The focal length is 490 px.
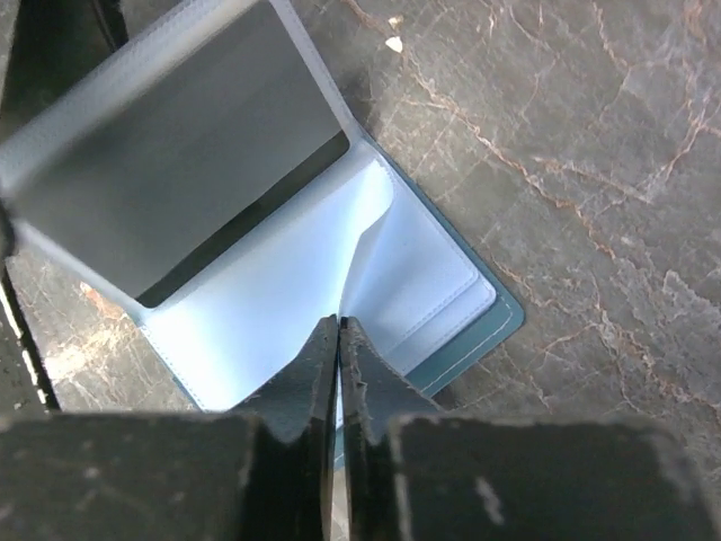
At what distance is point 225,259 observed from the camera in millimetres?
168

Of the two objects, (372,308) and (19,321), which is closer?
(372,308)

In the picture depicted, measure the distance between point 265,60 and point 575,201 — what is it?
10.0cm

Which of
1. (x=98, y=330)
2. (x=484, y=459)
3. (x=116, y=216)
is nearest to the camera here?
(x=484, y=459)

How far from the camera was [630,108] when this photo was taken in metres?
0.145

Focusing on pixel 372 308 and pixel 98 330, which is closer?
pixel 372 308

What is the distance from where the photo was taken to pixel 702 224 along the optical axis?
0.141 m

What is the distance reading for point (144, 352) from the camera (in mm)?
205

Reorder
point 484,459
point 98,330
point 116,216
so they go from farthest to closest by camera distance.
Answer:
point 98,330
point 116,216
point 484,459

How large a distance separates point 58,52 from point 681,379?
0.214m

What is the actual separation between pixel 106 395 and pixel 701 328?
22.6 cm

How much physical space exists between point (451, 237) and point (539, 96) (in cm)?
5.1

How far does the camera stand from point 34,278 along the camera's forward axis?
0.224m

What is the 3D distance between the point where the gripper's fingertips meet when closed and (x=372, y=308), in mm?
15

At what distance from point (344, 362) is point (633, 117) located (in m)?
0.113

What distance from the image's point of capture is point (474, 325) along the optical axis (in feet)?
0.519

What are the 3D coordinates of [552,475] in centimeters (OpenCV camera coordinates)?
(1.2, 1.3, 3.1)

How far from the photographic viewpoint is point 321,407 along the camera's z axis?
8.0 centimetres

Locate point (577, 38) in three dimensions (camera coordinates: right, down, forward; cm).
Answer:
(6.5, -7.0, 14.8)

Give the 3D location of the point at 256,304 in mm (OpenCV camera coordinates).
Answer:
(-36, 12, 167)

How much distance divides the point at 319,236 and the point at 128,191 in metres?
0.059

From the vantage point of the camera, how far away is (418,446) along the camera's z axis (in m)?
0.032

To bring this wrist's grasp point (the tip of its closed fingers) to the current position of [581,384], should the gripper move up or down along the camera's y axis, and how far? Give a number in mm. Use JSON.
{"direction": "down", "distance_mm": 18}

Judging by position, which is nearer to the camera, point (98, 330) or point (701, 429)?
point (701, 429)

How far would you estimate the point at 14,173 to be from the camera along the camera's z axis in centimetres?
11.9

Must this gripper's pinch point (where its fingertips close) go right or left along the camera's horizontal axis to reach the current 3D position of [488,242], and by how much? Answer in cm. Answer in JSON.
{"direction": "right", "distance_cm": 4.8}

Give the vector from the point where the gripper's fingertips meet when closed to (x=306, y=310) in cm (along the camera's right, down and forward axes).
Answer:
(-1.1, -0.4, 1.3)
